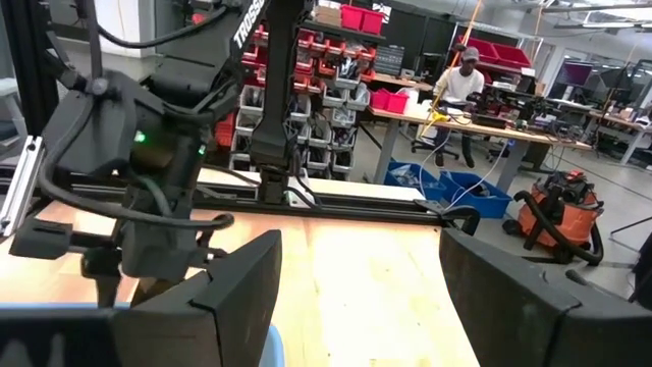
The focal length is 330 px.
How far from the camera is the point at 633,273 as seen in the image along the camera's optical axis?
7.670ft

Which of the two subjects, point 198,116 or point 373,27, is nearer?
point 198,116

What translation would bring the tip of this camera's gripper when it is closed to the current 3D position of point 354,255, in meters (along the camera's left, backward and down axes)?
(-0.034, -0.438, 0.097)

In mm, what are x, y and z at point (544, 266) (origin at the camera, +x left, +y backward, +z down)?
(-1512, -2265, 561)

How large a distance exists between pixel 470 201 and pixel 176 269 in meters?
2.767

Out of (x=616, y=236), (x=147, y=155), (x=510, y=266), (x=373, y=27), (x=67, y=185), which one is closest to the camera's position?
(x=510, y=266)

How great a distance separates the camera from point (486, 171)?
3465 mm

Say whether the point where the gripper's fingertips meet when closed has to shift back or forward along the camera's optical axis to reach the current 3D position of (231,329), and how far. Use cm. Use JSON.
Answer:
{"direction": "back", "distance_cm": 4.3}

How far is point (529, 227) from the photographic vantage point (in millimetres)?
2450

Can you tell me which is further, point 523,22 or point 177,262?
point 523,22

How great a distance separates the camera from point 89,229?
1.592ft

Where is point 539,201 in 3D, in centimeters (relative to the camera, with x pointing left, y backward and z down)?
(-156.9, -241.0, 11.4)

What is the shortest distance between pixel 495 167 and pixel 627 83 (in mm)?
3004

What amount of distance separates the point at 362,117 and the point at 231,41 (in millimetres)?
2079

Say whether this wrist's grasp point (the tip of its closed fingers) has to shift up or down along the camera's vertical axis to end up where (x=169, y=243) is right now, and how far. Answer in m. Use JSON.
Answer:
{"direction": "down", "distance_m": 0.026}

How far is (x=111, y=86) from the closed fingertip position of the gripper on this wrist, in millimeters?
215

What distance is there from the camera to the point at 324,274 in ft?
1.613

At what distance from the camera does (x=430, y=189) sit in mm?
2840

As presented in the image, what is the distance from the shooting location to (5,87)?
55.73 inches

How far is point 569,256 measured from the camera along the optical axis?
2359 mm

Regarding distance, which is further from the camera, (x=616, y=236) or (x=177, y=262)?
(x=616, y=236)

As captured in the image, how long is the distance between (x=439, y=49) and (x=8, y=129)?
182.01 inches

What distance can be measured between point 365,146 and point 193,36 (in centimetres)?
349.3

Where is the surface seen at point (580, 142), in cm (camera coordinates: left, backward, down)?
(-206.6, -265.5, -35.7)

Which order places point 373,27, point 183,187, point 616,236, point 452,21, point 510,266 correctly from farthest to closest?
1. point 452,21
2. point 616,236
3. point 373,27
4. point 183,187
5. point 510,266

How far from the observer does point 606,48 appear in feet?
14.912

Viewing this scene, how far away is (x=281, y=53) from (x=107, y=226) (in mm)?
374
